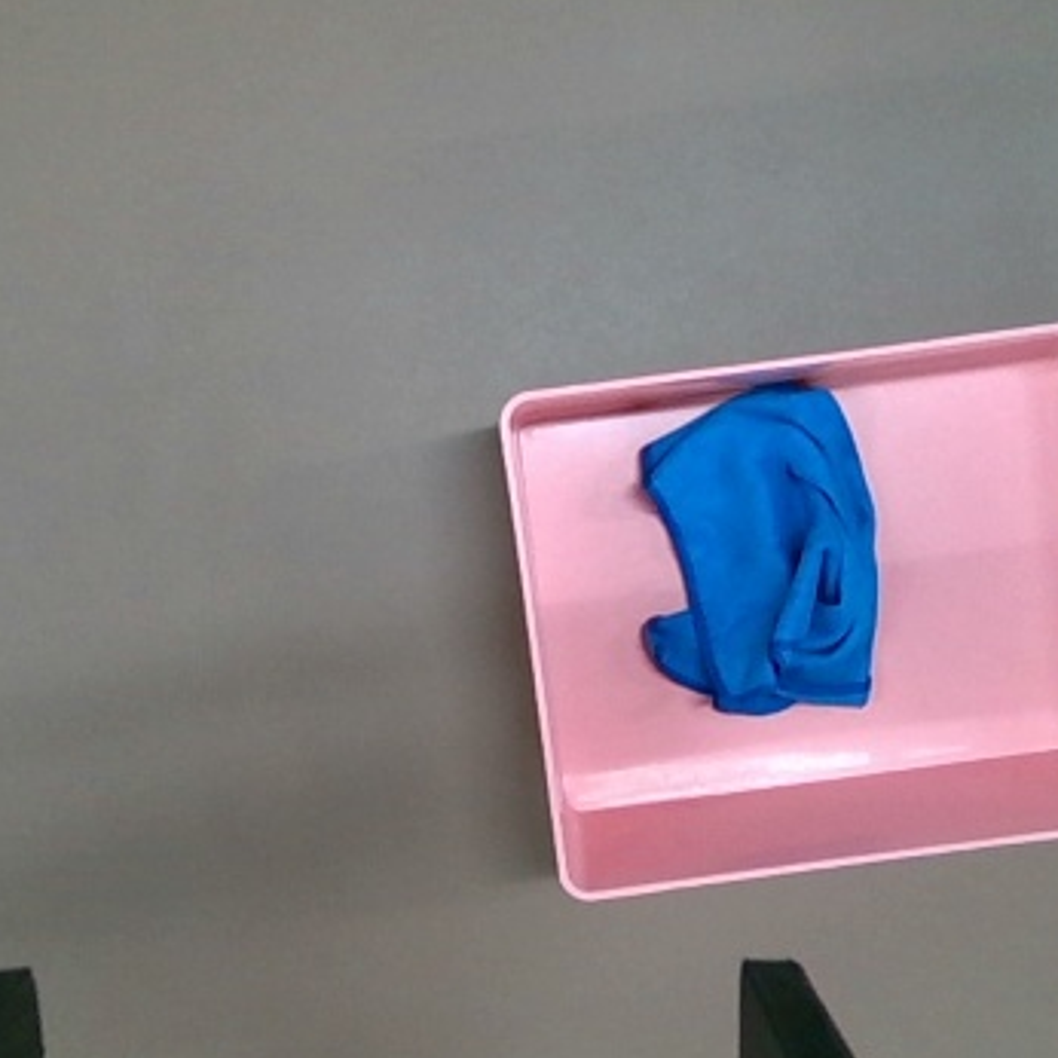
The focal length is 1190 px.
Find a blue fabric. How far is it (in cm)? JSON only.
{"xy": [756, 487], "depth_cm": 61.1}
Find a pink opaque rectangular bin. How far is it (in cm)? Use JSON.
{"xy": [1050, 704], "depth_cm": 65.1}
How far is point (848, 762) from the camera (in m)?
0.655
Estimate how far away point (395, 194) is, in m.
0.627
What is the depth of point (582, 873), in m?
0.587
